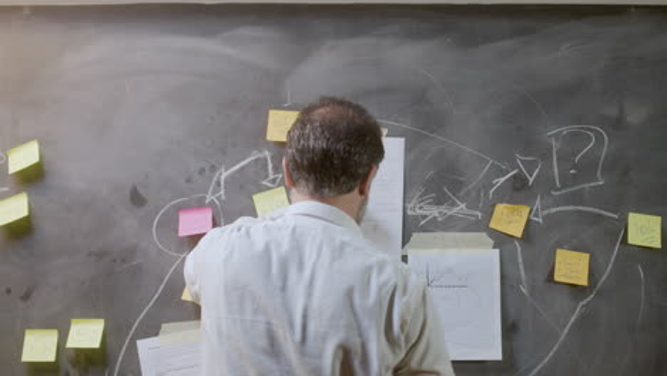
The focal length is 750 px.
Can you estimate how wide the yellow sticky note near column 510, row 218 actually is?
Around 0.08 m
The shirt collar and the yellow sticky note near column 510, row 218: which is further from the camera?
The yellow sticky note
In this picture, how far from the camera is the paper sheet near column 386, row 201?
Around 1.67 m
